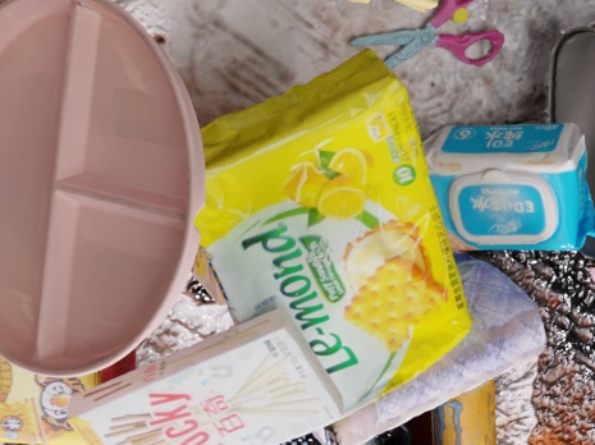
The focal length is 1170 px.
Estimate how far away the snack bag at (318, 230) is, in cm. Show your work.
Opposite edges: (269, 98), (401, 385)
Actual size ~ 21.0 cm
Apparent size = sqrt((401 - 269)**2 + (385 - 98)**2) = 316 px
Distance = focal length * actual size / apparent size = 1170 * 21.0 / 316 = 77.8 cm
